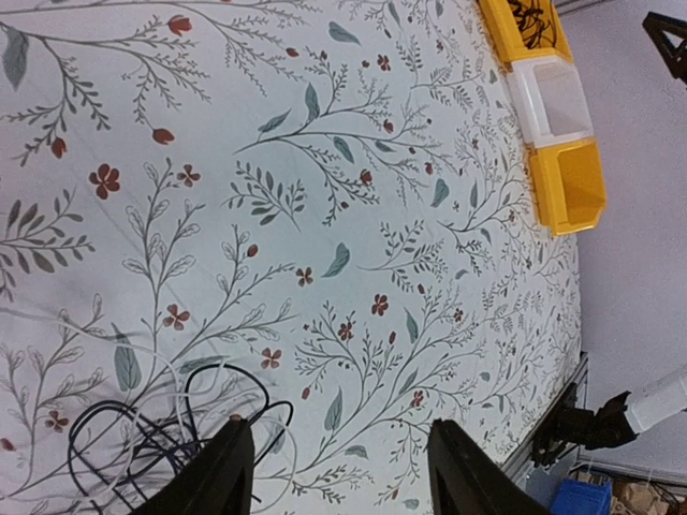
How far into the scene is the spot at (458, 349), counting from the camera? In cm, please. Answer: 32.7 cm
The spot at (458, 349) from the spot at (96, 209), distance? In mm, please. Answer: 313 mm
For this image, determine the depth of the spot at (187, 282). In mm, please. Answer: 181 mm
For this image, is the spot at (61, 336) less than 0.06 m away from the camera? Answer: no
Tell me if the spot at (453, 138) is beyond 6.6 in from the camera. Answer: yes
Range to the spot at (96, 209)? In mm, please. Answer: 152 mm
